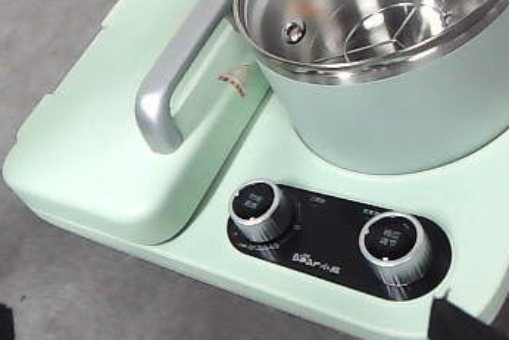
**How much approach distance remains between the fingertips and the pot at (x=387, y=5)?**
10.2 inches

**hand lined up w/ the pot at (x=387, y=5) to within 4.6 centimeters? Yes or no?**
no

